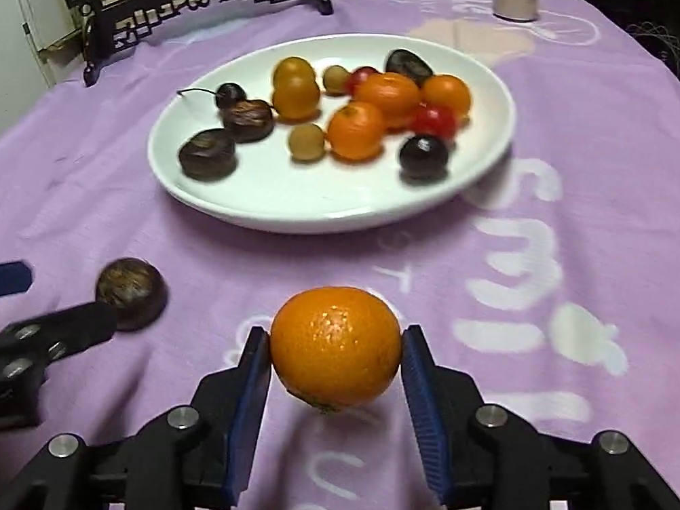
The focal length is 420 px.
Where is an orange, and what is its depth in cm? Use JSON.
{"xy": [335, 342], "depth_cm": 10.8}
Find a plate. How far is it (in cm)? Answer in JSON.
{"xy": [278, 195], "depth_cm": 25.0}
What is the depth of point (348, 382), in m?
0.106
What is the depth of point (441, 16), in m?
0.493
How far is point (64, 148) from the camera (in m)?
0.358
